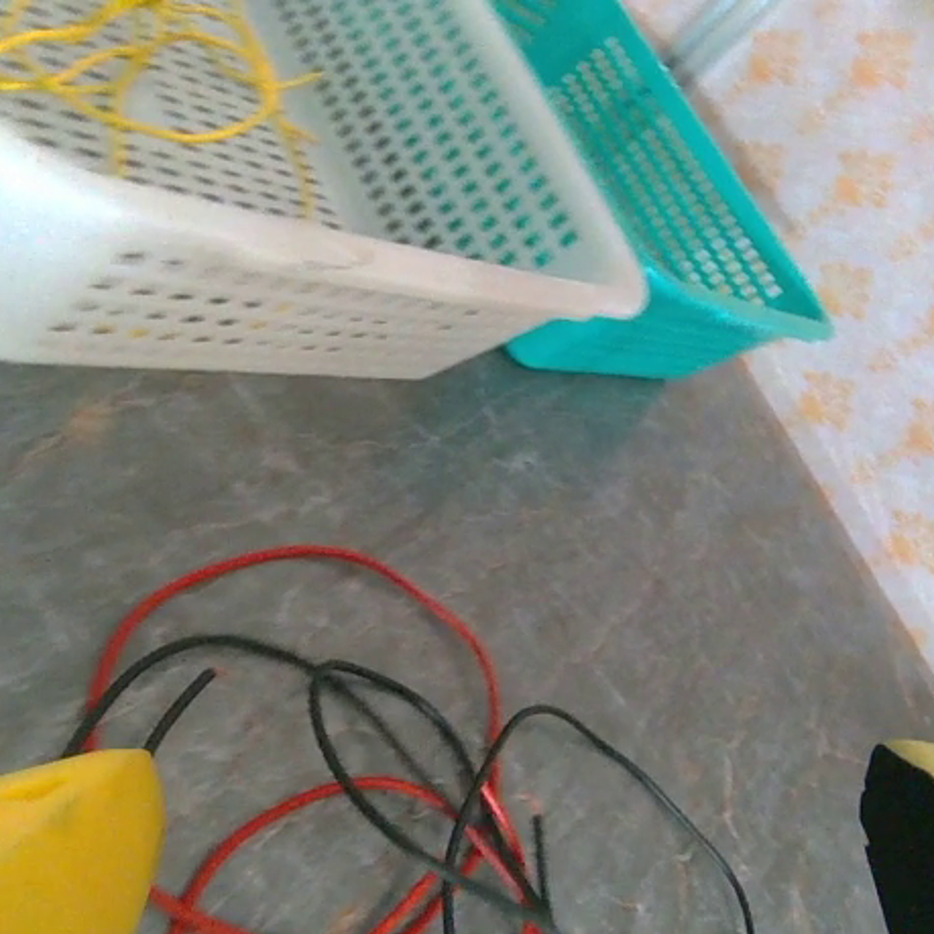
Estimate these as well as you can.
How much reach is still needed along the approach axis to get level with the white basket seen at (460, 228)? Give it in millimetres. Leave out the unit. 313
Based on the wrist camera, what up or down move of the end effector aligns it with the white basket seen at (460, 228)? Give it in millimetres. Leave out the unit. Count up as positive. +20
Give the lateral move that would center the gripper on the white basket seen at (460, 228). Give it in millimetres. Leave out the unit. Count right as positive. -23
